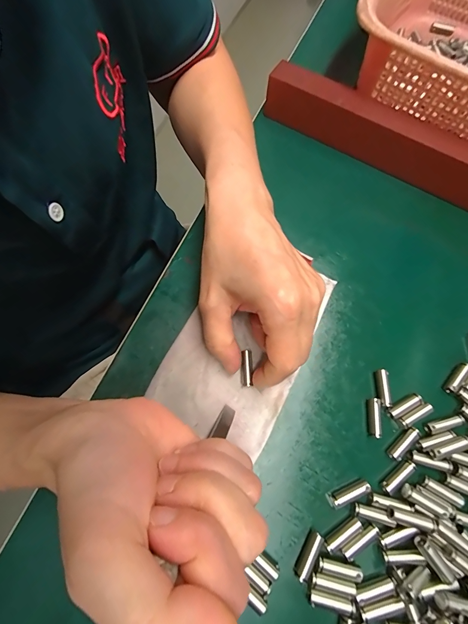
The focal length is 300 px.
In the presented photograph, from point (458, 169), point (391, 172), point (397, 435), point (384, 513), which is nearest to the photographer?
point (384, 513)

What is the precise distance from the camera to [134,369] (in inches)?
8.18

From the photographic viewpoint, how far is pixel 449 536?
17.0cm

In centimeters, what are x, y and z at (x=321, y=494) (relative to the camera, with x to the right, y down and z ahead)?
(5.4, 11.3, 18.4)

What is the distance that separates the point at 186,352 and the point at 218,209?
0.10 metres

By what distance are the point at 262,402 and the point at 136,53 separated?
0.834 feet

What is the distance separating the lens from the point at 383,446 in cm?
19.8

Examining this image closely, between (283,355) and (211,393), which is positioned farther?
(211,393)

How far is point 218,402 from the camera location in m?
0.20

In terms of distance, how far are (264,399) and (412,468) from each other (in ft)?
0.33

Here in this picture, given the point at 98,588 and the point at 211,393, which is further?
the point at 211,393

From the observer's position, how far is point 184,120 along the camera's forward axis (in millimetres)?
248

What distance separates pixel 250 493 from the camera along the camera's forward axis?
122 millimetres

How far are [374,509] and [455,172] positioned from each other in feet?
0.86

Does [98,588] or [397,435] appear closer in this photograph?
[98,588]

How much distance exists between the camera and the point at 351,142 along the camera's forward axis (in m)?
0.27

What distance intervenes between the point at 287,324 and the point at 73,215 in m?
0.15

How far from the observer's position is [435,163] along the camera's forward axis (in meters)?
0.25

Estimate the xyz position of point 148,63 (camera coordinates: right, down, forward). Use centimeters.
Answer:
(-6.2, -18.0, 21.5)

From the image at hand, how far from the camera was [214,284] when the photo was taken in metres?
0.18

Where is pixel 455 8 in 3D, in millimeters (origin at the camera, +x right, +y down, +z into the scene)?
(242, -332, 326)

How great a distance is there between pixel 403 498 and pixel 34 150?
0.933ft

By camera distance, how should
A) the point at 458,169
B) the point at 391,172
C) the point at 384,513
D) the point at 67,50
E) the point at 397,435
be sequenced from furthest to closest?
the point at 391,172 > the point at 458,169 > the point at 397,435 > the point at 384,513 > the point at 67,50
